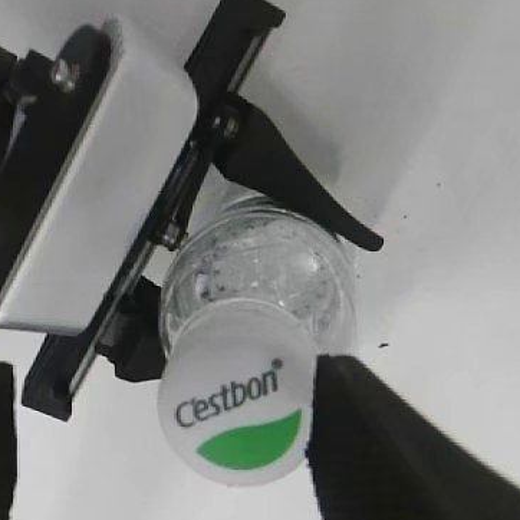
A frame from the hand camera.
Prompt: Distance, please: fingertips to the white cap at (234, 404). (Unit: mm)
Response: About 14 mm

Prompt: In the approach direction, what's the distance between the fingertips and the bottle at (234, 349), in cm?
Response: About 0.8 cm

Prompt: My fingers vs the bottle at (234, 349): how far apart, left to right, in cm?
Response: 1.2 cm right

